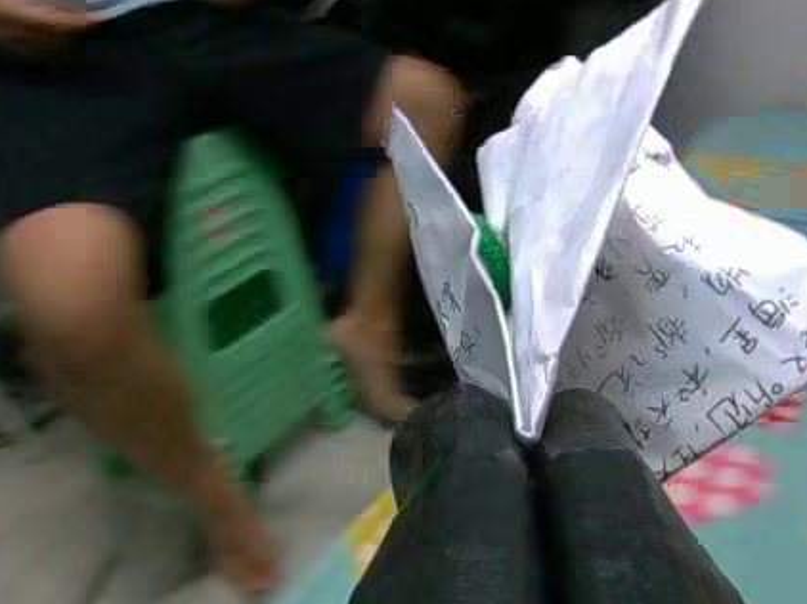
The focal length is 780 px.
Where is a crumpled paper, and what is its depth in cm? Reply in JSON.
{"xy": [626, 299], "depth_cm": 11.1}
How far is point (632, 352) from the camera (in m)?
0.112
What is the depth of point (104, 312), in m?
0.811
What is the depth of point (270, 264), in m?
1.074
